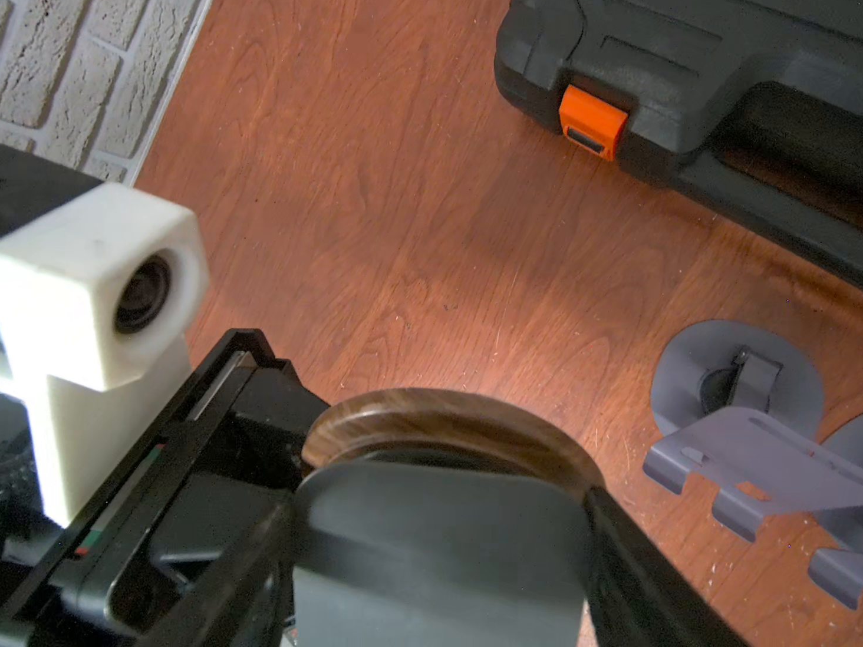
- Identify whether the black tool case at (812,73) is left or right of the gripper in the image.
- Right!
- what's the forward distance to the black tool case at (812,73) from the fingertips along the gripper's axis
- About 0.127 m along the axis.
